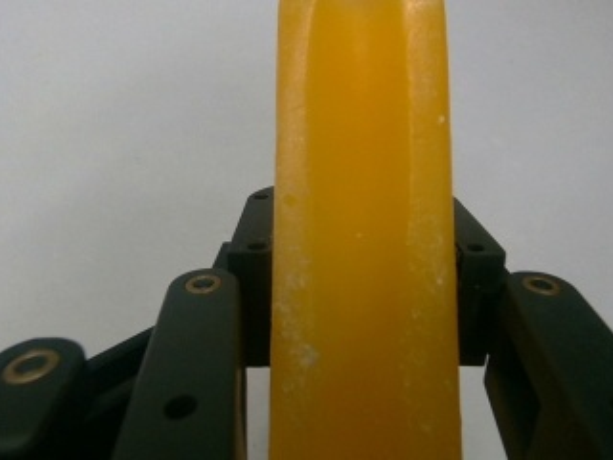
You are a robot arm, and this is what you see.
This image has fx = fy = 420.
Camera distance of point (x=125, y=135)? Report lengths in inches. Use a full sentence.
From the viewpoint of this photo, point (x=125, y=135) is 8.0 inches away.

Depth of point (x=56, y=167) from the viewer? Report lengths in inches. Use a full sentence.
The camera's distance to point (x=56, y=167) comes out to 7.7 inches.

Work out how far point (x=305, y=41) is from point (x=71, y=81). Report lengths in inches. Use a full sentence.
Point (x=71, y=81) lies at a distance from point (x=305, y=41) of about 7.0 inches.

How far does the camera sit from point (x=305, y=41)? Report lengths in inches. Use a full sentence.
The range from the camera to point (x=305, y=41) is 3.1 inches.

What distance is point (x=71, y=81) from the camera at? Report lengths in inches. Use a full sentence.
The z-distance from the camera to point (x=71, y=81) is 8.3 inches.

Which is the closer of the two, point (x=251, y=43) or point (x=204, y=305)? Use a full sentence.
Of the two, point (x=251, y=43) and point (x=204, y=305), the one nearest the camera is point (x=204, y=305).

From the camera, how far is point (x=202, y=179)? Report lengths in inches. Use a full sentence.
Seen from the camera, point (x=202, y=179) lies at a depth of 7.9 inches.

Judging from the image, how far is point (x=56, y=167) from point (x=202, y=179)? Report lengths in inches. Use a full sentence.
The vector from point (x=56, y=167) to point (x=202, y=179) has a length of 2.6 inches.

